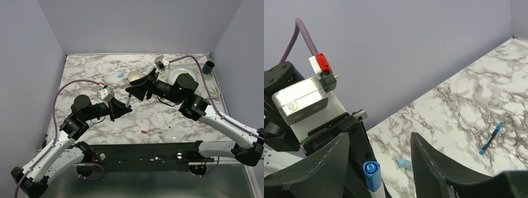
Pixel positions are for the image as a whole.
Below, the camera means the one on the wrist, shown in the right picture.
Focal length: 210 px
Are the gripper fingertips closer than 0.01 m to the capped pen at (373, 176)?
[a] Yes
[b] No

b

